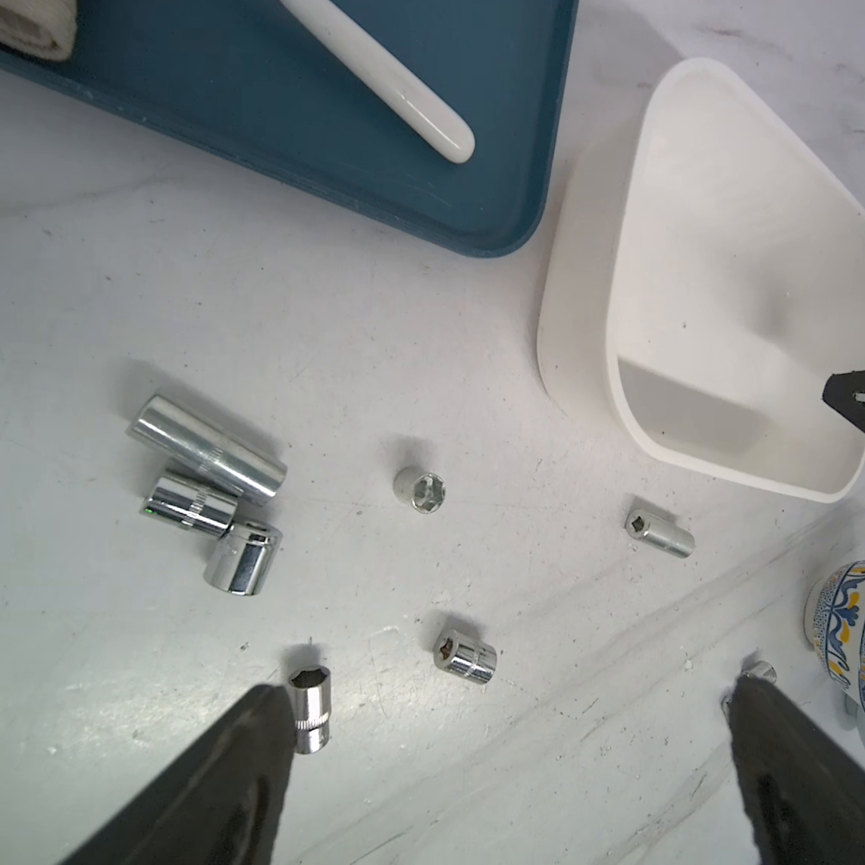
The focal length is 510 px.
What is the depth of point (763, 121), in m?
0.23
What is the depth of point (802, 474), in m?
0.32
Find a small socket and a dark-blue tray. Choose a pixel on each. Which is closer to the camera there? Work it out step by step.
Small socket: pixel (468, 658), depth ~ 23.1 cm
Dark-blue tray: pixel (195, 57), depth ~ 16.7 cm
Compare the depths: 16.7 < 23.1
Closer to the camera: dark-blue tray
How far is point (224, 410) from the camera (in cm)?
18.2
